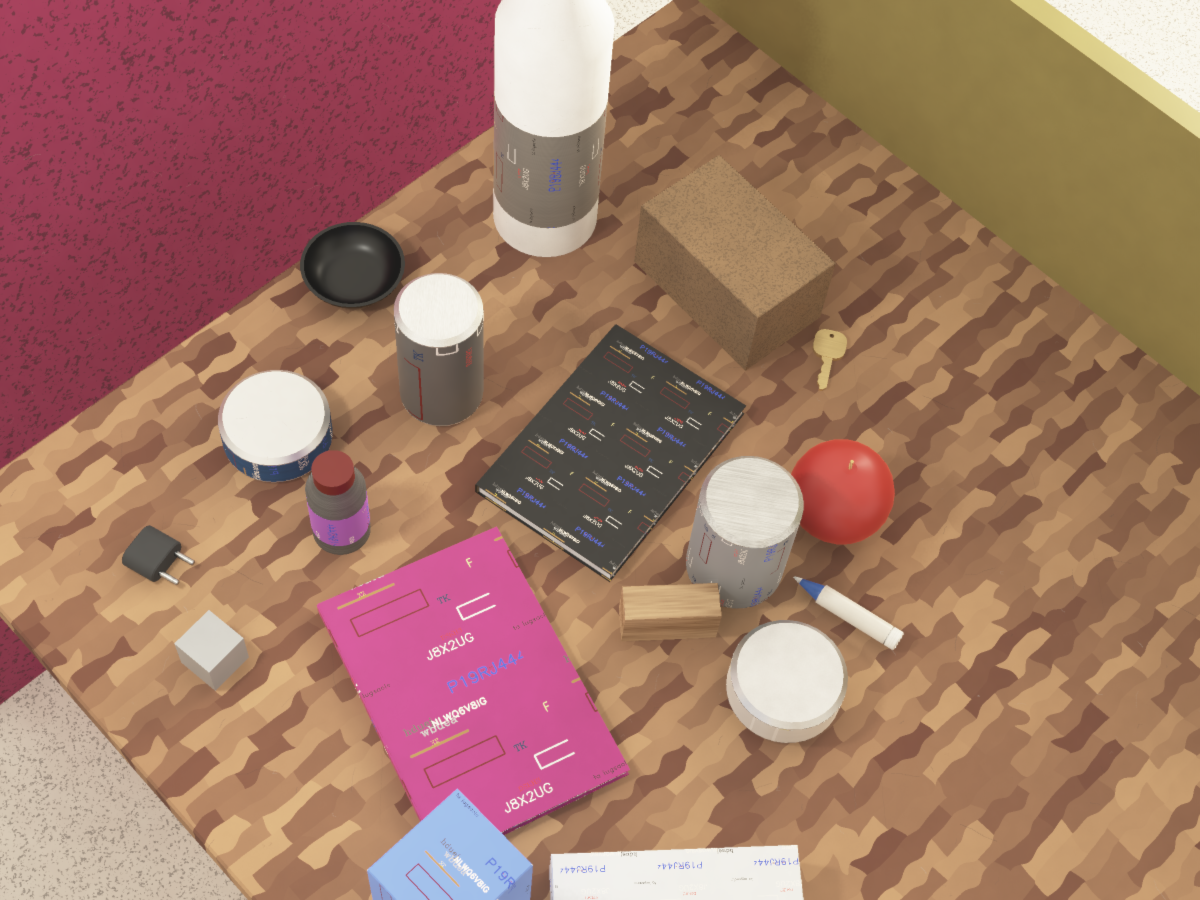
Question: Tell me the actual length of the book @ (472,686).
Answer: 0.22 m

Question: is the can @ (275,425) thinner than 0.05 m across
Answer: No

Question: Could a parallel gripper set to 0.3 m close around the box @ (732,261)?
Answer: Yes

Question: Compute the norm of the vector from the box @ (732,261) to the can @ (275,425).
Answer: 0.38 m

